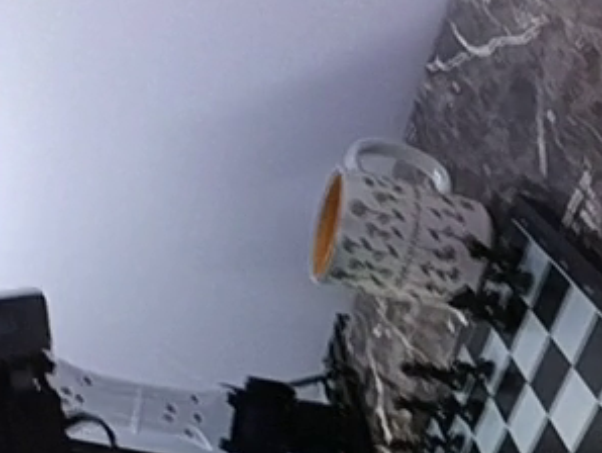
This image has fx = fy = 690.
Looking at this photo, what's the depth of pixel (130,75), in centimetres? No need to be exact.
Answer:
The depth is 80cm.
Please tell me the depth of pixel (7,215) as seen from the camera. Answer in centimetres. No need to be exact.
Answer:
Somewhere near 85cm.
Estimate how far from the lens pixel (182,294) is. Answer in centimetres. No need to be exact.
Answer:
90cm or so.
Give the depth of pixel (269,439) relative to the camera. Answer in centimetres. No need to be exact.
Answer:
I'd say 69cm.
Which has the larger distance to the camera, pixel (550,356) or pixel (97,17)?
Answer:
Pixel (97,17) is the more distant one.
